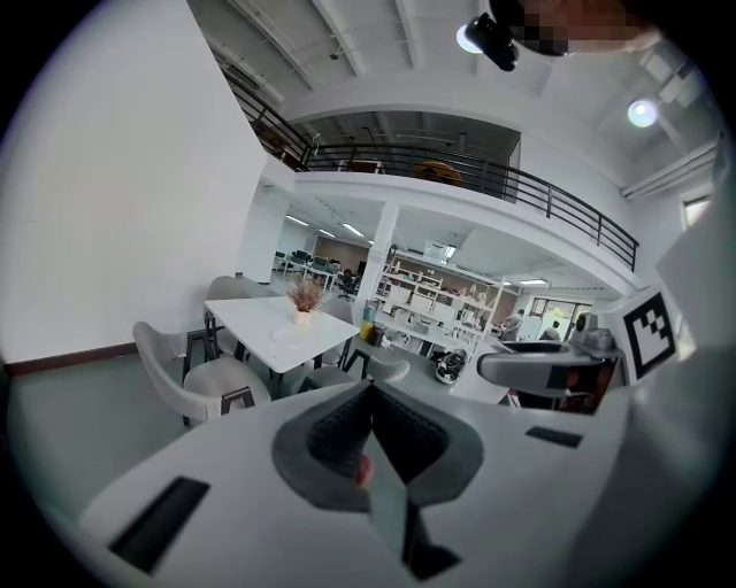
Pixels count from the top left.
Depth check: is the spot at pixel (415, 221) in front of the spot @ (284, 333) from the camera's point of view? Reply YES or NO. NO.
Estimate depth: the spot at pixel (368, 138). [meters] Roughly 4.7 meters.
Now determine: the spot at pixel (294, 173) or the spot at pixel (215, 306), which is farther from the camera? The spot at pixel (294, 173).
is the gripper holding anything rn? I can't tell for sure, there's a small reddish thing visible by the jaws but it's not clear if they're gripping it.
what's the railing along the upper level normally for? It keeps people from falling off the edge of the upper floor.
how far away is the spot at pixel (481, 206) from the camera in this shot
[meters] Roughly 2.2 meters.
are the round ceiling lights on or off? They're on and glowing bright white.
